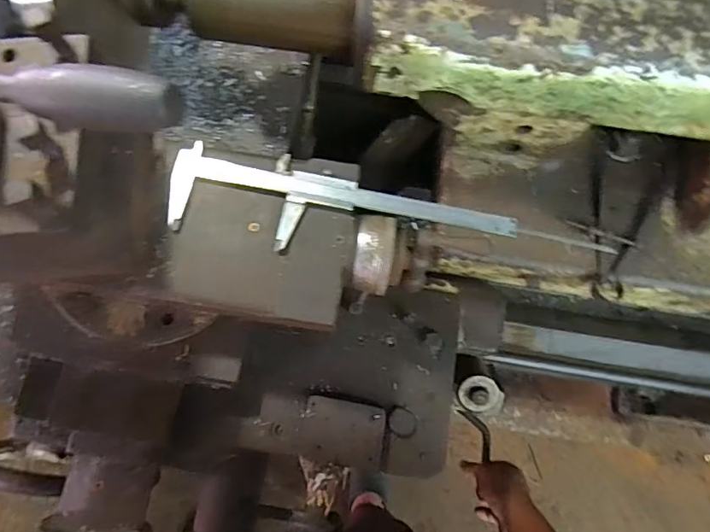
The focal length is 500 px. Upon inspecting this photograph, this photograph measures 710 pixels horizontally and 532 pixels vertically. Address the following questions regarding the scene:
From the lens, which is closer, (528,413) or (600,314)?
(600,314)

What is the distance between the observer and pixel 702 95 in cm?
35.0

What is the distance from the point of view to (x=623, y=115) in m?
0.386

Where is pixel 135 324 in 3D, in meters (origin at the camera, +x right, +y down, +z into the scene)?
(-0.195, 0.051, 0.438)

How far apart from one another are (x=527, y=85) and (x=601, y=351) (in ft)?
1.112

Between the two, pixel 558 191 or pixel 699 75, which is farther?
pixel 558 191

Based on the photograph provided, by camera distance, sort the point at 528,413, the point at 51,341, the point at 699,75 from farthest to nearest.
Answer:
1. the point at 528,413
2. the point at 51,341
3. the point at 699,75

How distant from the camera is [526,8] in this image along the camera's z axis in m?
0.332

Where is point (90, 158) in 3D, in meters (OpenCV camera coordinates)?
(-0.206, -0.084, 0.374)

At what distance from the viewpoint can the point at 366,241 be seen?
39.5cm

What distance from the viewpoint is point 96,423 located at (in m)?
0.459

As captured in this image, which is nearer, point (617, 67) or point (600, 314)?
point (617, 67)

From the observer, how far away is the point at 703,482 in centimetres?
132.1

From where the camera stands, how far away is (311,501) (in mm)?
437

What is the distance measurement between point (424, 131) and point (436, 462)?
42.5cm

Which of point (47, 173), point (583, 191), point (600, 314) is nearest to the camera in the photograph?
point (47, 173)

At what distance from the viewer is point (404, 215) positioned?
0.413m

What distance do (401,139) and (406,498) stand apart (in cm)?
102.0

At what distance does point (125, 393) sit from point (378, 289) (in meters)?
0.257

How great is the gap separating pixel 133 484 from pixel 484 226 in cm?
39.0

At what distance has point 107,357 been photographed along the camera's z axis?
45.0 cm

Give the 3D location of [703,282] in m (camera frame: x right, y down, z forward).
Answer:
(0.333, 0.014, 0.487)

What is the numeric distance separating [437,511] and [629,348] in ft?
3.023
